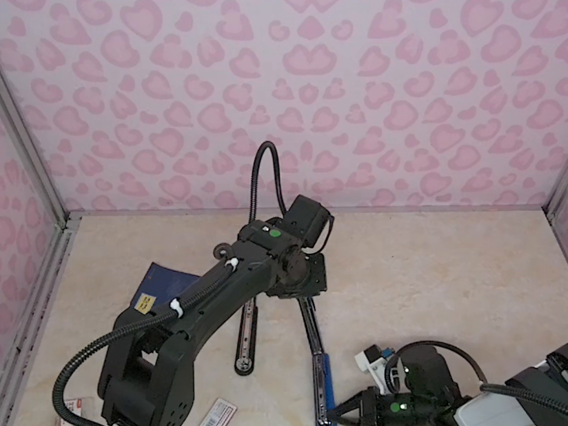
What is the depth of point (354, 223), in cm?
121.0
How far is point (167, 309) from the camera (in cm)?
56.5
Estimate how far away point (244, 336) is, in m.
0.985
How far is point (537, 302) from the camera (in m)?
1.073
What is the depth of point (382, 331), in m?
1.017
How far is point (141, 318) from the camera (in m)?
0.550
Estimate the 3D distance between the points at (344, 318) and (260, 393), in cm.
23.5
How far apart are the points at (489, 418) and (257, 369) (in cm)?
44.2
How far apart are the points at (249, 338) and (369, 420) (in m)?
0.280
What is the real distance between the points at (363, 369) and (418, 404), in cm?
11.7
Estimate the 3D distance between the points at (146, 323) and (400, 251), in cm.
74.1
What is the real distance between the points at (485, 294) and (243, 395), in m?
0.547
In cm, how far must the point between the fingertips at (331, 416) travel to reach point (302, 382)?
8.9
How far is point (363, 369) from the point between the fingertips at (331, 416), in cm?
10.1
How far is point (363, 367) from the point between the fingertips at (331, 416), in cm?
10.4
